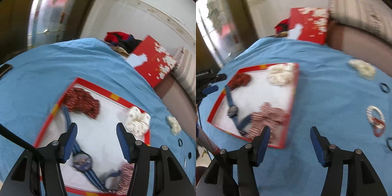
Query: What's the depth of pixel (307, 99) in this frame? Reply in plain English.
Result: About 9.6 inches from the camera.
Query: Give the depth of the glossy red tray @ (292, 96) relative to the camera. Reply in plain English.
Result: Looks like 8.8 inches.
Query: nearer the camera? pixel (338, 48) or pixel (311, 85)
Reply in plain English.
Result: Looks like pixel (311, 85).
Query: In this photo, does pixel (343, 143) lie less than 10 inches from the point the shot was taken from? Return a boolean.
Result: True
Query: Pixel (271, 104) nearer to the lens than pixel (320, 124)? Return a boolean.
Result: False
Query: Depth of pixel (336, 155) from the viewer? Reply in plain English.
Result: Approximately 2.3 inches.
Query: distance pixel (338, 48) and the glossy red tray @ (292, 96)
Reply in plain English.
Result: Around 17.3 inches.
